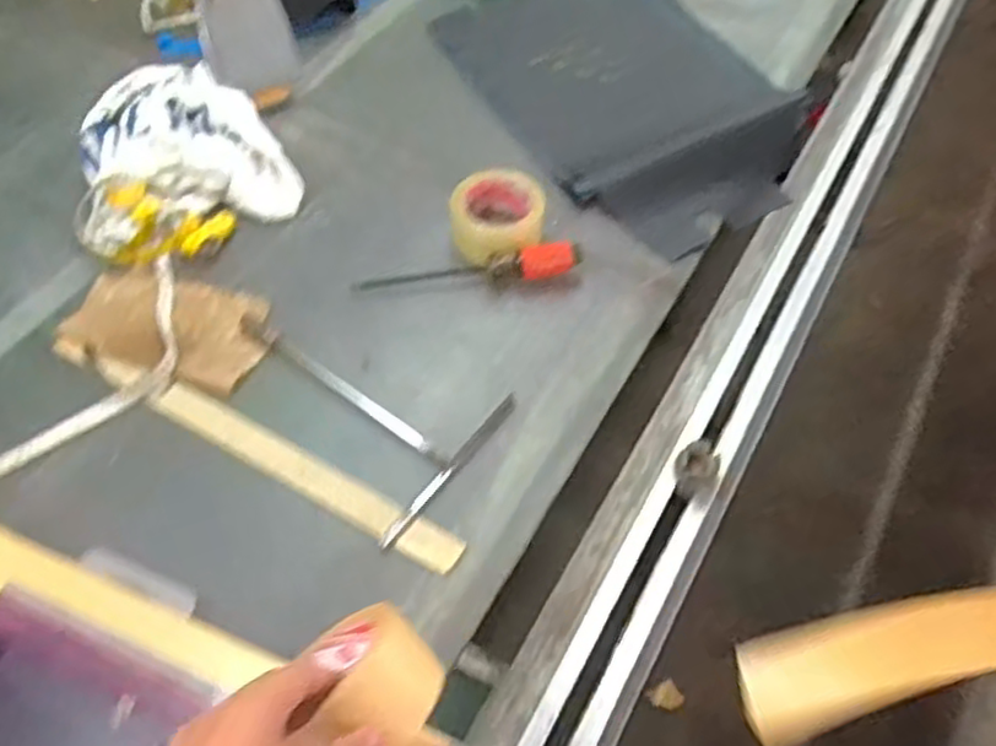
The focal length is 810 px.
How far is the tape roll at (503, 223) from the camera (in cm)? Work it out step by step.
Edge pixels: (488, 169), (488, 265)
Real size across the line of sight: about 10.8 cm
Apparent size = 265 - 169 = 96 px
Depth = focal length * real size / apparent size = 810 * 10.8 / 96 = 91.1 cm
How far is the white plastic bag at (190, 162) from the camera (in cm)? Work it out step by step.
Edge pixels: (82, 174), (301, 175)
Real size across the line of sight: about 25.2 cm
Apparent size = sqrt((301 - 82)^2 + (175 - 174)^2) = 219 px
Depth = focal length * real size / apparent size = 810 * 25.2 / 219 = 93.2 cm
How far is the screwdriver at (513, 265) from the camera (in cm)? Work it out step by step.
Edge pixels: (356, 290), (576, 243)
Real size across the line of sight: about 24.2 cm
Apparent size = sqrt((576 - 356)^2 + (290 - 243)^2) = 225 px
Depth = focal length * real size / apparent size = 810 * 24.2 / 225 = 87.1 cm
